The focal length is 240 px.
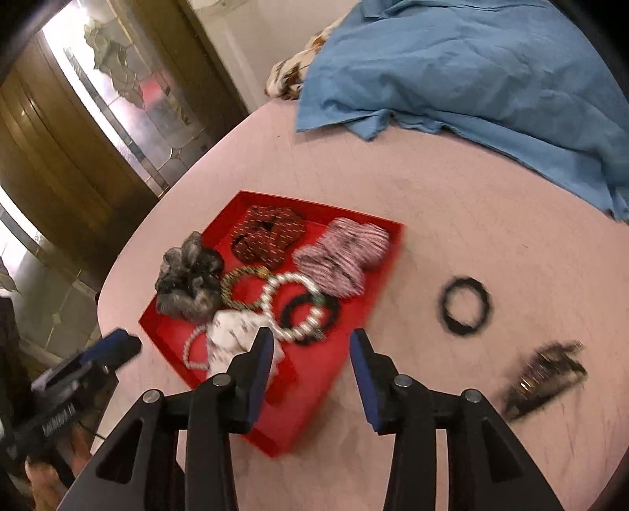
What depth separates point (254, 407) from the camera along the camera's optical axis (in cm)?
7.5

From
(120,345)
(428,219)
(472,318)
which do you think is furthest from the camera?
(428,219)

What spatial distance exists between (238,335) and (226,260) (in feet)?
0.444

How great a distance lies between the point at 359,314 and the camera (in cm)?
21.8

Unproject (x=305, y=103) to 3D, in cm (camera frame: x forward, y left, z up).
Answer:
(44.1, 1.1, 37.6)

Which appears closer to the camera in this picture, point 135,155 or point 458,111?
point 458,111

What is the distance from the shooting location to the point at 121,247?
735 millimetres

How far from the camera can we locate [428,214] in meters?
0.260

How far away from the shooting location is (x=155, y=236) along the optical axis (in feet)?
1.413

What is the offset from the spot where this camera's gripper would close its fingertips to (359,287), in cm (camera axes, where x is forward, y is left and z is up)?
(7.8, -4.2, 2.3)

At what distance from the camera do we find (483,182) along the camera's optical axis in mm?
260

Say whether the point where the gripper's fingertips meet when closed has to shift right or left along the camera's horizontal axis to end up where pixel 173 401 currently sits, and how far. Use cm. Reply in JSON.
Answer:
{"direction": "left", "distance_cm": 5.1}

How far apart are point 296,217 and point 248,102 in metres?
1.022

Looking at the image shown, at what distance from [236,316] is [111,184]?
33.65 inches

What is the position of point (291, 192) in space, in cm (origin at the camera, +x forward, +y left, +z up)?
(35.2, 2.8, 12.0)

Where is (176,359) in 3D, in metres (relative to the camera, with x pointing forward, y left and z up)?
(0.230, 0.151, -0.099)

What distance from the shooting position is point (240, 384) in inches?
3.12

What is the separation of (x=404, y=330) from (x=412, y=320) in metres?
0.013

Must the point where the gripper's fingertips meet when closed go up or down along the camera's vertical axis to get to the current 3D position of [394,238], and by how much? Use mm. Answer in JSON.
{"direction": "up", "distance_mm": 71}

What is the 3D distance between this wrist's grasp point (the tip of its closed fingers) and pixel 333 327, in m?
0.090

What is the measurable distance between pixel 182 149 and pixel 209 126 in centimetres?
16.6

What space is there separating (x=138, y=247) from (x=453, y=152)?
65.1 cm

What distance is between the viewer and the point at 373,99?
0.378m

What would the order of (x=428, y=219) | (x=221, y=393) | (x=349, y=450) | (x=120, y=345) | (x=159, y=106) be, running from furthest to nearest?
(x=159, y=106), (x=428, y=219), (x=349, y=450), (x=120, y=345), (x=221, y=393)

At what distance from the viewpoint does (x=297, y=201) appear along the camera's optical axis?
28.0 centimetres

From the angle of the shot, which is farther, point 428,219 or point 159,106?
point 159,106

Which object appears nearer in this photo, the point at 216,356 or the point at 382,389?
the point at 382,389
